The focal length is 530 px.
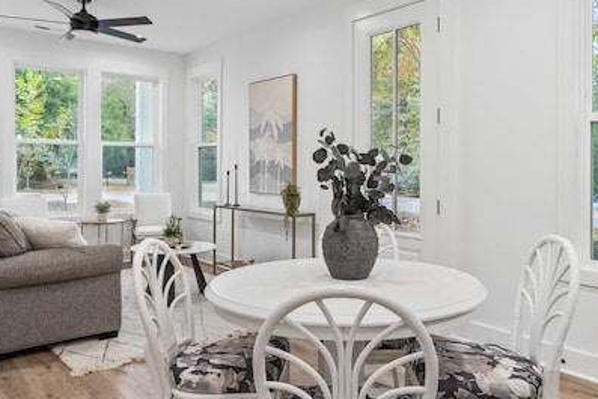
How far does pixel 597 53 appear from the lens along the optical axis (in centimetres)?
282

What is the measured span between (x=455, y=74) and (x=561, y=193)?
3.41 ft

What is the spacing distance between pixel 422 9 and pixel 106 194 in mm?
4476

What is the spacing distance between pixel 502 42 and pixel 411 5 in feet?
2.64

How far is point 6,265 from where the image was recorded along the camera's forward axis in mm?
3202

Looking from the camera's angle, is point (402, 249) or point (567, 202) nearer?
point (567, 202)

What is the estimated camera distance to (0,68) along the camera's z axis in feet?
18.8

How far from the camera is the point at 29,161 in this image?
6039 mm

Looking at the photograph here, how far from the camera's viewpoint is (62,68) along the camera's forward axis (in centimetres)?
610

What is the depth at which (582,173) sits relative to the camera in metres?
2.86

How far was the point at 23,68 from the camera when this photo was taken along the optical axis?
234 inches

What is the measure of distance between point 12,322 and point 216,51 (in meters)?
3.94

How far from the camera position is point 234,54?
19.5 ft

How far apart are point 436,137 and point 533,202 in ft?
2.64

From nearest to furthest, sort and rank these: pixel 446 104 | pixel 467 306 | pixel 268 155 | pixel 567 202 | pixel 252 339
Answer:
pixel 467 306, pixel 252 339, pixel 567 202, pixel 446 104, pixel 268 155

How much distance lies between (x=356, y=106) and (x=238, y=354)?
2.67 meters

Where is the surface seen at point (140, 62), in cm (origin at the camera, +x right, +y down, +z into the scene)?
(-195, -170, 662)

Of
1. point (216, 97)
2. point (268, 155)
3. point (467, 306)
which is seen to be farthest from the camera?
point (216, 97)

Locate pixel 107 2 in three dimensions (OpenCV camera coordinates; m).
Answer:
(-1.71, -1.77, 4.76)

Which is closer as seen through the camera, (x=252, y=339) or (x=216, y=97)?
(x=252, y=339)

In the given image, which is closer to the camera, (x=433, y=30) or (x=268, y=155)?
(x=433, y=30)

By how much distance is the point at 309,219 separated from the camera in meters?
4.79

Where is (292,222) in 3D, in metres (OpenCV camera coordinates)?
(-0.05, 0.19, 4.71)
